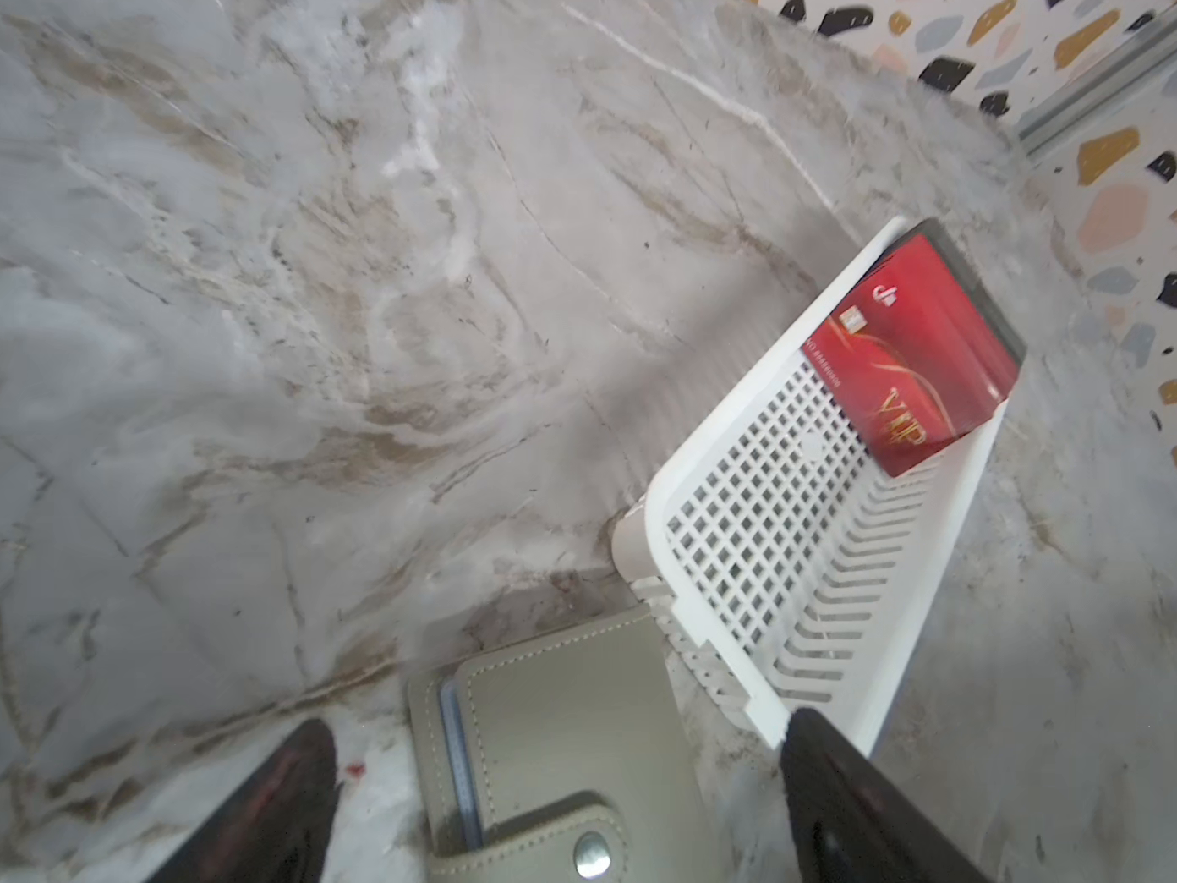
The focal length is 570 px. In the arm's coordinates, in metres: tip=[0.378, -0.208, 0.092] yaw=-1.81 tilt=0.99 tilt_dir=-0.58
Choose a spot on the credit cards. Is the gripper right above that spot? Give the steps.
Credit cards: pixel (908, 359)
Spot straight below the gripper: (441, 729)
Offset right in the image ≈ 0.211 m
Offset up in the image ≈ 0.146 m
Image right, in the arm's axes = (cos(yaw), sin(yaw)) = (cos(-1.81), sin(-1.81)) = (-0.237, -0.972)
Image up, in the arm's axes = (-sin(yaw), cos(yaw)) = (0.972, -0.237)
Move = offset right · image right + offset up · image up = 0.211 · (-0.237, -0.972) + 0.146 · (0.972, -0.237) = (0.092, -0.240) m
Goal = tip + move = (0.378, -0.208) + (0.092, -0.240) = (0.470, -0.448) m
Length of the move = √(0.092² + (-0.240)²) = 0.257 m
Lined up (within 0.02 m)? 0.257 ≥ 0.02, so no
